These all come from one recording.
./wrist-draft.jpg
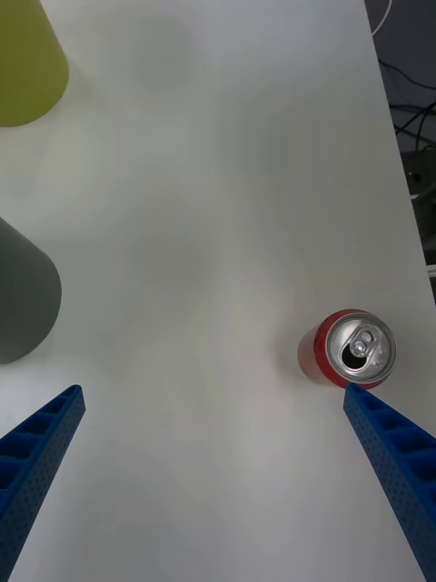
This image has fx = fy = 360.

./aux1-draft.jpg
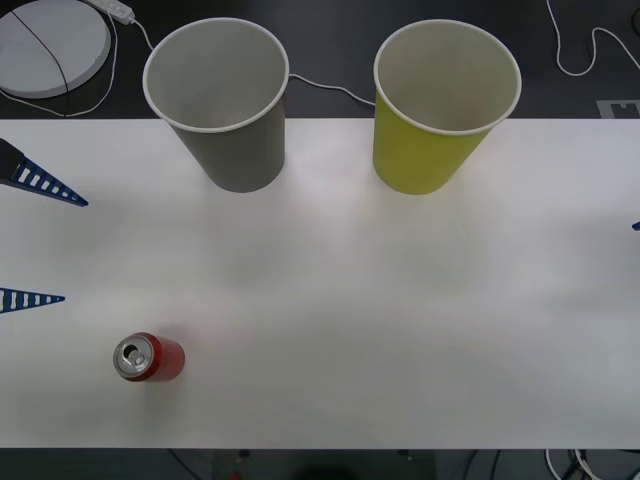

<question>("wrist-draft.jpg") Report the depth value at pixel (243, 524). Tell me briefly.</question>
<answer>I'd estimate 36.4 cm.</answer>
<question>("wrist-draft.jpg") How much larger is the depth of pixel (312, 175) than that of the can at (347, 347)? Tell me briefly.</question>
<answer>I'd say 17.2 cm.</answer>
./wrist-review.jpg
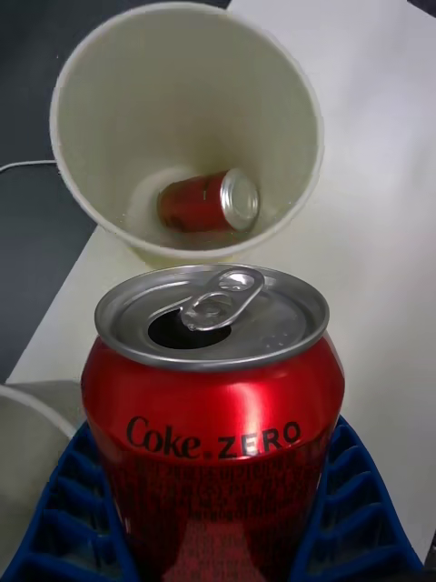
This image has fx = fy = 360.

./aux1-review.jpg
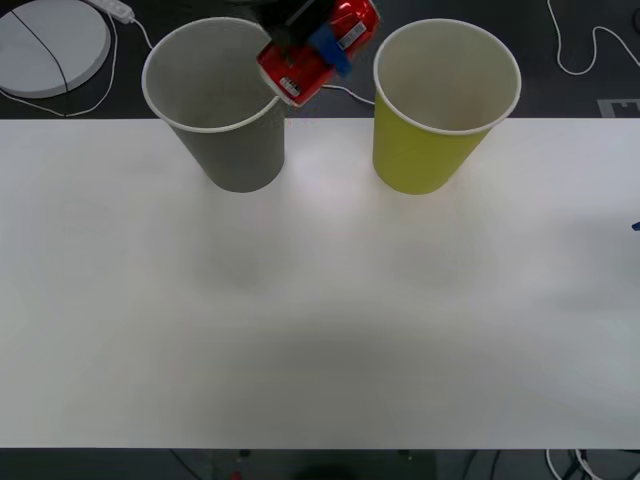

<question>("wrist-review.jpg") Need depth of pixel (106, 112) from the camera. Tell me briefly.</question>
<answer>Looks like 33.5 cm.</answer>
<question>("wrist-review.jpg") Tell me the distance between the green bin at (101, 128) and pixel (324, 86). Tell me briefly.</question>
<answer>It's about 40.4 cm.</answer>
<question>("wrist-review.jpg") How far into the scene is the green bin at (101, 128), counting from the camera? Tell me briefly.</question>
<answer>Somewhere near 34.0 cm.</answer>
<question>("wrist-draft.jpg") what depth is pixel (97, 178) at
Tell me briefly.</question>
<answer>About 47.3 cm.</answer>
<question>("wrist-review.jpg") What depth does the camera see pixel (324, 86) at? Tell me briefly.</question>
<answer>About 56.8 cm from the camera.</answer>
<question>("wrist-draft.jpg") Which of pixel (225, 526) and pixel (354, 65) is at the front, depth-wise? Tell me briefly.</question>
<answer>Pixel (225, 526) is closer to the camera.</answer>
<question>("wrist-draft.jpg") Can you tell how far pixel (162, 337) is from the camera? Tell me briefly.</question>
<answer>The depth is 41.6 cm.</answer>
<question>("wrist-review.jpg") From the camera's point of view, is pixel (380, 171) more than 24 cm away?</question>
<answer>yes</answer>
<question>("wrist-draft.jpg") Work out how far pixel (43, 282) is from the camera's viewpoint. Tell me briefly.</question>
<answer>I'd say 39.4 cm.</answer>
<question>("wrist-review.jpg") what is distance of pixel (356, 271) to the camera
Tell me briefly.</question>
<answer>Looks like 53.1 cm.</answer>
